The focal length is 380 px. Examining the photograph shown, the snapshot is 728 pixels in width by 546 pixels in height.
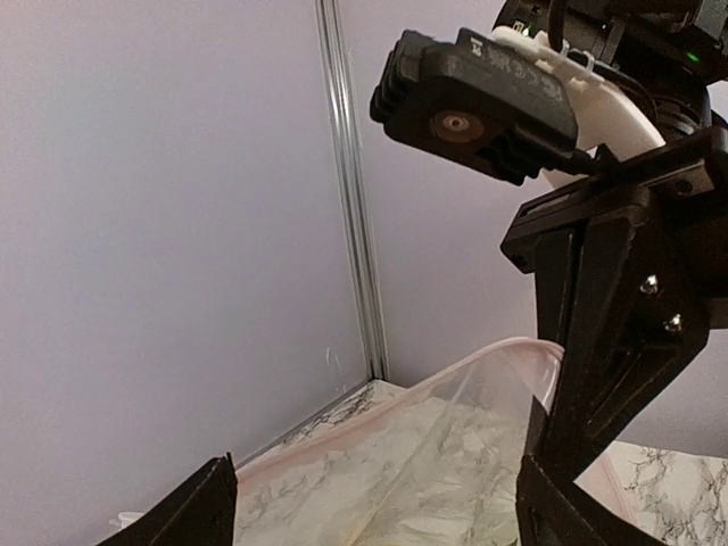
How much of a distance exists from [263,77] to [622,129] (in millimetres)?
578

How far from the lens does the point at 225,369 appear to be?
1.742 ft

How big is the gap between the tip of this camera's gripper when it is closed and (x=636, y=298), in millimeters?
95

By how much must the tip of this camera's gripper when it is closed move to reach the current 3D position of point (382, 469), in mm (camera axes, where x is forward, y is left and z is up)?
(403, -15, -211)

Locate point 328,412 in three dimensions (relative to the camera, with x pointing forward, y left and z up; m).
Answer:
(0.656, 0.077, -0.234)

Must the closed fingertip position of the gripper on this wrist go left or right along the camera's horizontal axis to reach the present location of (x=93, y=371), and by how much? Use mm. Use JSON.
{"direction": "left", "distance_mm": 346}

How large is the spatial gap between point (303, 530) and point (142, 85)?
0.60 m

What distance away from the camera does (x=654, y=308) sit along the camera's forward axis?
0.10 m

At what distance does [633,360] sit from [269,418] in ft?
1.91

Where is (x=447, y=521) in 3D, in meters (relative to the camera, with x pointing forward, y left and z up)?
(0.388, -0.091, -0.285)

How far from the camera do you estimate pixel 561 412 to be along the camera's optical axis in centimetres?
9.5

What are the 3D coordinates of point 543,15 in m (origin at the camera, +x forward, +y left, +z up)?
(0.140, -0.082, 0.126)

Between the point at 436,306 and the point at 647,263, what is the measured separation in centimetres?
56.3

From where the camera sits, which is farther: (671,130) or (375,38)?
(375,38)

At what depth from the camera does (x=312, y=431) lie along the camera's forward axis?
0.61 metres

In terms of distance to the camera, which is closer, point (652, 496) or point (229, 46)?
point (652, 496)

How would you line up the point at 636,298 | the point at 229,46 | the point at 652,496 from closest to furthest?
the point at 636,298 → the point at 652,496 → the point at 229,46

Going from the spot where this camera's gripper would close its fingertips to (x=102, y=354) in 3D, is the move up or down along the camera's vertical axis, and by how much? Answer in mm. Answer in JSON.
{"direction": "down", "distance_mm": 39}

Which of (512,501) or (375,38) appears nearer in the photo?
(512,501)

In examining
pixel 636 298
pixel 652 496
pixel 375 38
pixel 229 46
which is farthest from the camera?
pixel 375 38

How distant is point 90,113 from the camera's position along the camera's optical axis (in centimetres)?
35.5

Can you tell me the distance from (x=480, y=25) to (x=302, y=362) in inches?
23.94

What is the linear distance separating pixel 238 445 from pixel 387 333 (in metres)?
0.35

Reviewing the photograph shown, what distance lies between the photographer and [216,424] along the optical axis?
0.52 m

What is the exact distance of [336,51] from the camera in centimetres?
62.0

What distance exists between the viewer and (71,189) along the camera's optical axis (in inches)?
13.84

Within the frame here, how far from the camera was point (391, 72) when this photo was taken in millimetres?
87
